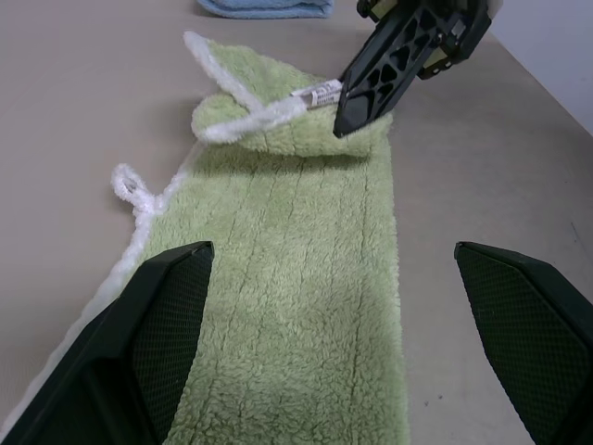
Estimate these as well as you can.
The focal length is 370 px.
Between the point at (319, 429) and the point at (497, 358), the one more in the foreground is the point at (497, 358).
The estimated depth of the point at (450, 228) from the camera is 18.8 centimetres.
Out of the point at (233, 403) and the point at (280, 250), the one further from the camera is the point at (280, 250).
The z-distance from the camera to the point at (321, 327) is 13.5 centimetres.
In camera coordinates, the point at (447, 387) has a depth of 12.9 centimetres.
